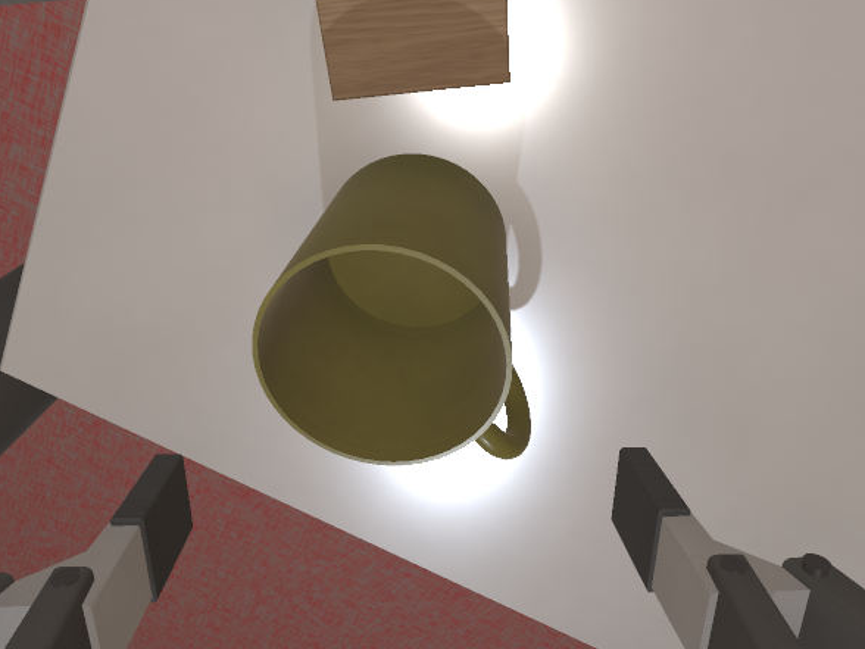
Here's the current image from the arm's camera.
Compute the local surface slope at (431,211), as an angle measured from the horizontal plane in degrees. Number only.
90
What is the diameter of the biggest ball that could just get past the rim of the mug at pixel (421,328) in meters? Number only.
0.079
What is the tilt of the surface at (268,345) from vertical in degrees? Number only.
0
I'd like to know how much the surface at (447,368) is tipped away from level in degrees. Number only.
90
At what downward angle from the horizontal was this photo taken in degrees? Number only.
60
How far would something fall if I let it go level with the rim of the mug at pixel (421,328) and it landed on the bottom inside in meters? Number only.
0.093
